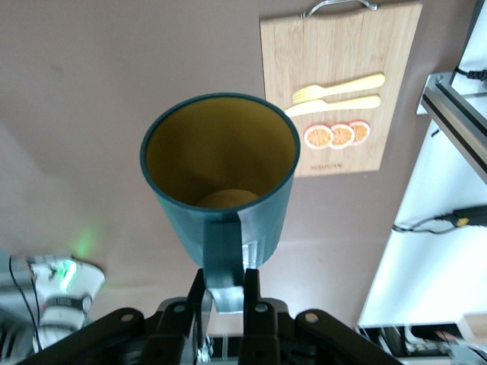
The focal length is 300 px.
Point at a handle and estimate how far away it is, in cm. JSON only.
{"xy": [373, 81], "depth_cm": 50.6}
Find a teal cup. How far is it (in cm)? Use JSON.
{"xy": [221, 153], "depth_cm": 19.5}
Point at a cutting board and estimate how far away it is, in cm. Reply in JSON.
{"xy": [322, 49], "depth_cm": 47.4}
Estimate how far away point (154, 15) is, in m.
0.45
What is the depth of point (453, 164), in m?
0.67
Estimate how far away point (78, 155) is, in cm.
64.7
